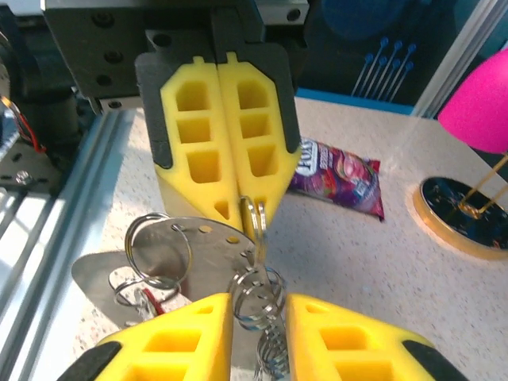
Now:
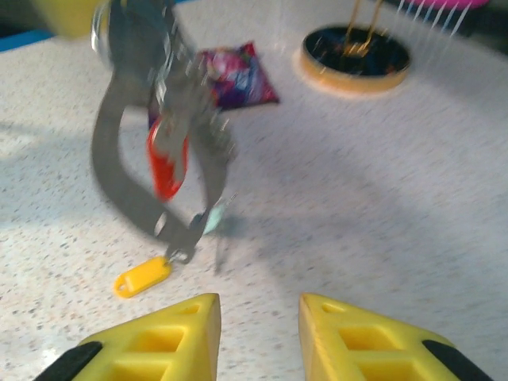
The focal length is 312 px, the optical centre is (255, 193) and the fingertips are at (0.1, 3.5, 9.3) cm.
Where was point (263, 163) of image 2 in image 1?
[350, 264]
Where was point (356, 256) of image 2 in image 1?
out of view
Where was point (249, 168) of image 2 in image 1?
[337, 262]
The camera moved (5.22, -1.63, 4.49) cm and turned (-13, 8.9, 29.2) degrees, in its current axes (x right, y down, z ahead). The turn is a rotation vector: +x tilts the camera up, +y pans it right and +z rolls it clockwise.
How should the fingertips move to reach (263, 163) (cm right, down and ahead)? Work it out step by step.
Same point in image 1: (350, 264)
Lens distortion: small
With the camera's turn undone = (350, 264) rotated by (13, -8.9, -29.2) degrees = (304, 153)
Shift in x = 304 - 263 = 41 px
Pixels from centre = 304 - 255 = 49 px
Depth = (focal length × move right - pixels from centre × move ahead) / shift = (312 × 5.22 - 49 × 4.49) / 41 = (1628.64 - 220.01) / 41 = 1408.63 / 41 = 34.4 cm
Right of the camera = (x - centre x) × depth / focal length = (263 - 255) × 34.4 / 312 = 0.9 cm
Down from the camera = (y - centre y) × depth / focal length = (163 - 193) × 34.4 / 312 = -3.3 cm
Offset = (right, down, depth) - fingertips = (0.9, -3.3, 34.4) - (0.1, 3.5, 9.3) = (0.8, -6.8, 25.1) cm
Would closing now pinch that exact spot? no
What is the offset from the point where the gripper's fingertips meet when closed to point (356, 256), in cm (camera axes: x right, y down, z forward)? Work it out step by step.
Same point in image 1: out of view, so can't triangulate
Depth ≈ 27.1 cm
Right of the camera = (x - centre x) × depth / focal length = (356 - 255) × 27.1 / 312 = 8.8 cm
Down from the camera = (y - centre y) × depth / focal length = (256 - 193) × 27.1 / 312 = 5.5 cm
Offset = (right, down, depth) - fingertips = (8.8, 5.5, 27.1) - (0.1, 3.5, 9.3) = (8.7, 2.0, 17.8) cm
Would closing now pinch that exact spot? no
